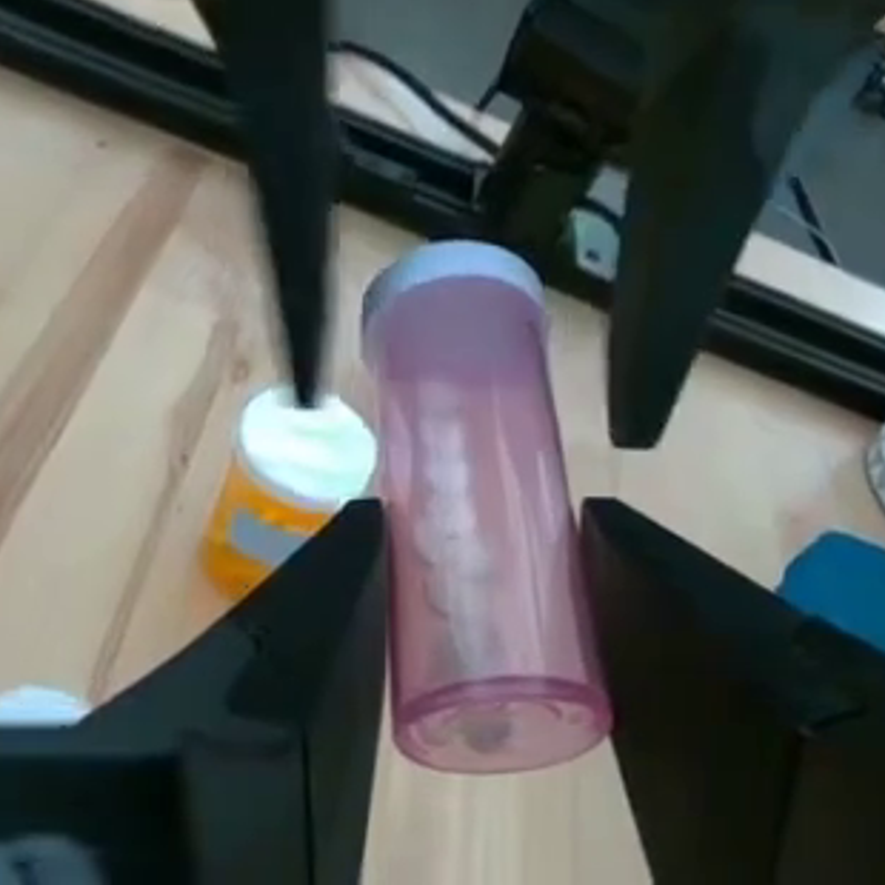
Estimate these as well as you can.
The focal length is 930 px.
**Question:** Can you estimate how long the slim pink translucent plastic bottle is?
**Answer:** 2.5 in

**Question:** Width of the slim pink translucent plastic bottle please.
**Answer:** 0.8 in

